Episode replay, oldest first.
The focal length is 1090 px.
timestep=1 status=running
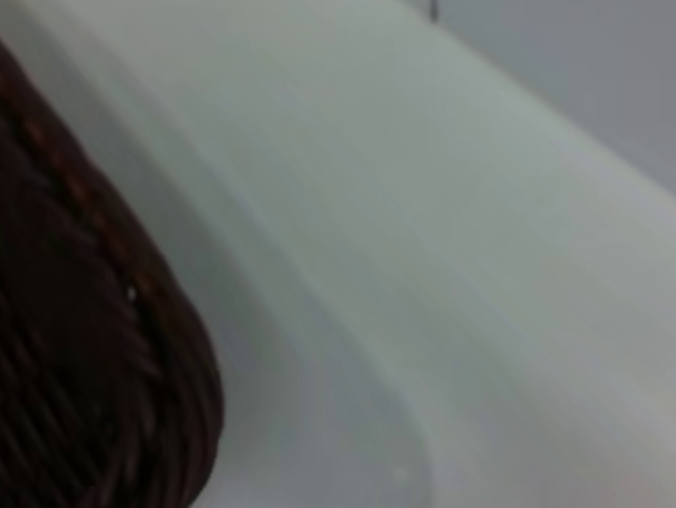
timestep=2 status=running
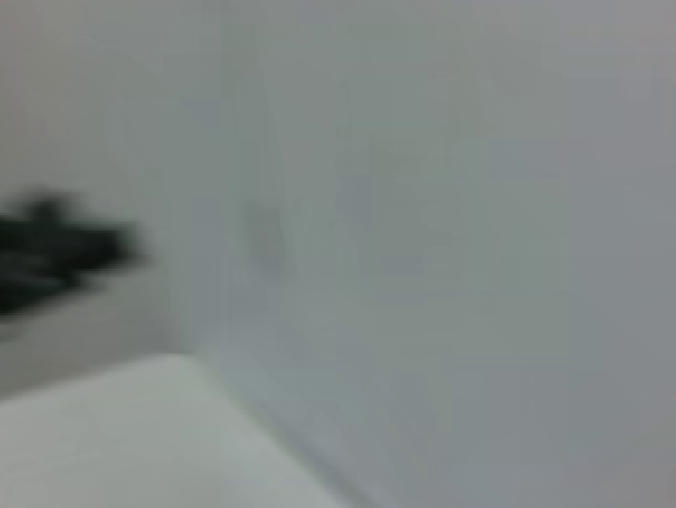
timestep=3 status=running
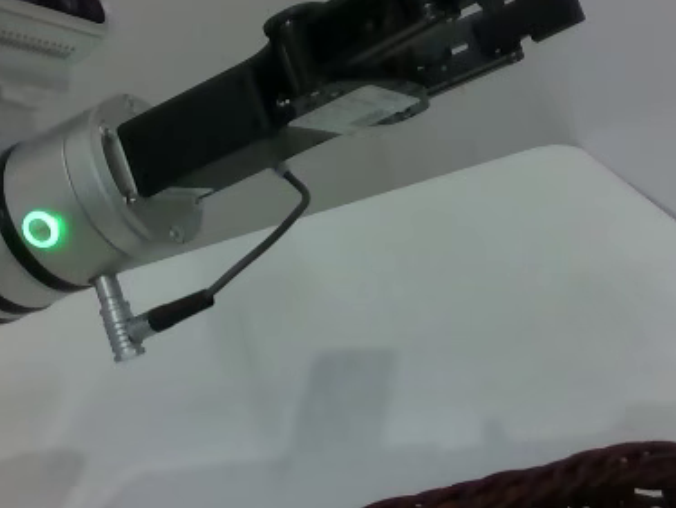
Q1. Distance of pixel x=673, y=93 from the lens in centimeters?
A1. roughly 58.2 cm

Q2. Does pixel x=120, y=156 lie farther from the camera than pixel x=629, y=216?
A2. no

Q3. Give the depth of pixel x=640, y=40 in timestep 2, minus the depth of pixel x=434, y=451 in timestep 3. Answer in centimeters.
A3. -17.7 cm

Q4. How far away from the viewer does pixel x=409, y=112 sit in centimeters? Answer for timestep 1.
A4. roughly 36.7 cm

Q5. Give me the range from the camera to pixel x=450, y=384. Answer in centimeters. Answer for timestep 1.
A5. roughly 31.3 cm

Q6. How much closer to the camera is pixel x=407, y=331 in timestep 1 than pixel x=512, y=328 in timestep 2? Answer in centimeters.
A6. 10.8 cm

